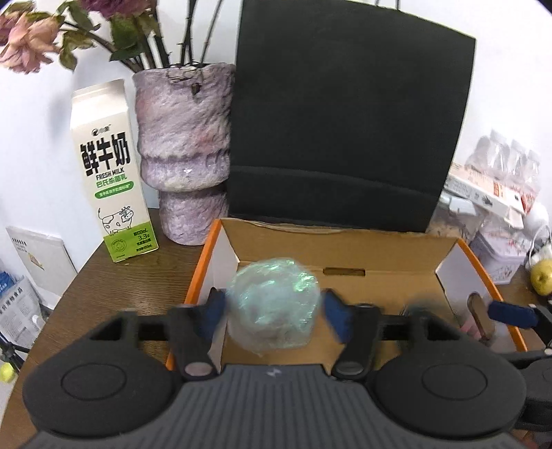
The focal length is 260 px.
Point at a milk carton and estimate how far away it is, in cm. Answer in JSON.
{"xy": [100, 125], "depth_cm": 21.3}
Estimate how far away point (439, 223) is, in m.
0.304
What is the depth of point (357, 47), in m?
0.191
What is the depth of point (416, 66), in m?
0.187
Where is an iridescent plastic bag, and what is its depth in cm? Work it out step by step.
Pixel: (273, 296)
Edges: (228, 307), (318, 303)
Span in pixels = sqrt((318 - 228)^2 + (307 - 303)^2) = 90 px
True span ≈ 4.9 cm
Depth = focal length * true span / span in pixels = 260 * 4.9 / 90 = 14.2 cm
